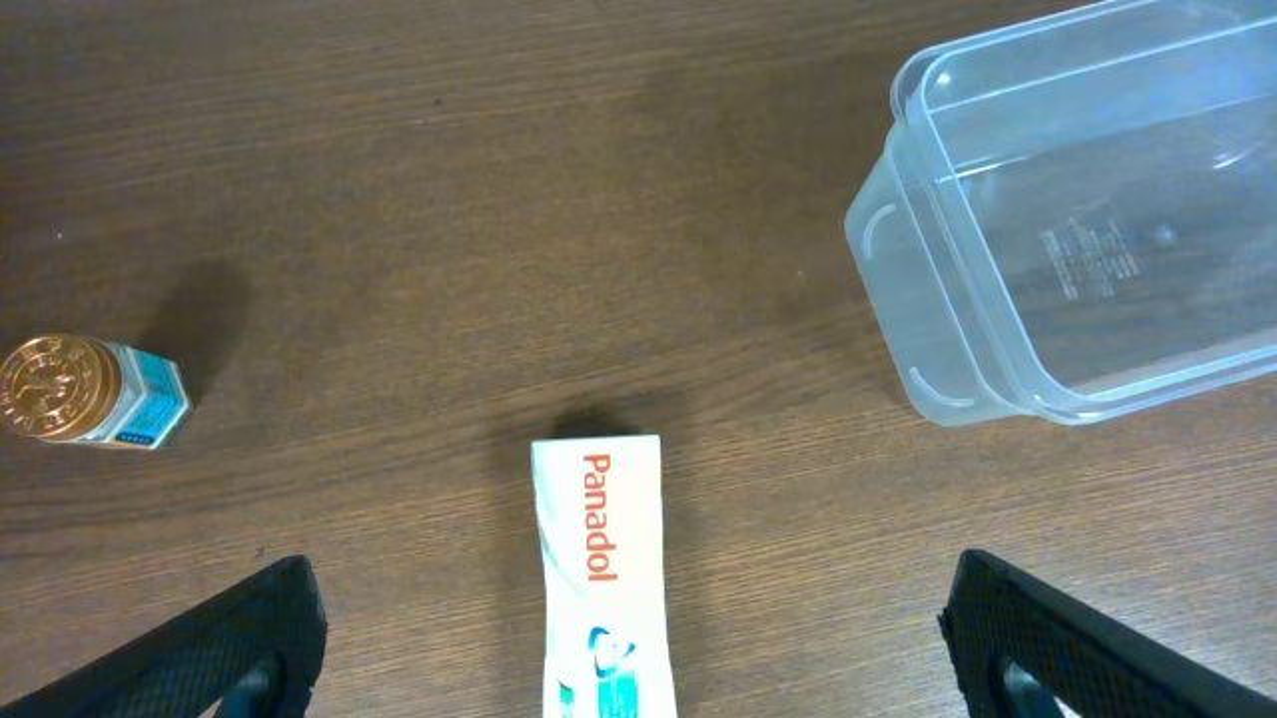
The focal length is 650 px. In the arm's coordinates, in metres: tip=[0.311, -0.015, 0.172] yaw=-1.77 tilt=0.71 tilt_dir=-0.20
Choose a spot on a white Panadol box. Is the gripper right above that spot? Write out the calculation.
White Panadol box: pixel (599, 579)
Spot straight below the gripper: (638, 554)
Gap right in the picture ≈ -0.014 m
Gap up in the picture ≈ -0.009 m
Picture right, in the arm's axes = (cos(yaw), sin(yaw)) = (cos(-1.77), sin(-1.77)) = (-0.198, -0.980)
Picture up, in the arm's axes = (-sin(yaw), cos(yaw)) = (0.980, -0.198)
Move = gap right × picture right + gap up × picture up = -0.014 × (-0.198, -0.980) + (-0.009) × (0.980, -0.198) = (-0.006, 0.016) m
Goal = tip + move = (0.311, -0.015) + (-0.006, 0.016) = (0.305, 0.001) m
Distance to move = √((-0.006)² + 0.016²) = 0.017 m
Lined up (within 0.02 m)? 0.017 < 0.02, so yes
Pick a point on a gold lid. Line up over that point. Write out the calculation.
Gold lid: pixel (80, 389)
Spot straight below the gripper: (638, 554)
Gap right in the picture ≈ -0.201 m
Gap up in the picture ≈ 0.055 m
Picture right, in the arm's axes = (cos(yaw), sin(yaw)) = (cos(-1.77), sin(-1.77)) = (-0.198, -0.980)
Picture up, in the arm's axes = (-sin(yaw), cos(yaw)) = (0.980, -0.198)
Move = gap right × picture right + gap up × picture up = -0.201 × (-0.198, -0.980) + 0.055 × (0.980, -0.198) = (0.094, 0.186) m
Goal = tip + move = (0.311, -0.015) + (0.094, 0.186) = (0.405, 0.171) m
Distance to move = √(0.094² + 0.186²) = 0.208 m
Lined up already (within 0.02 m)? 0.208 ≥ 0.02, so no
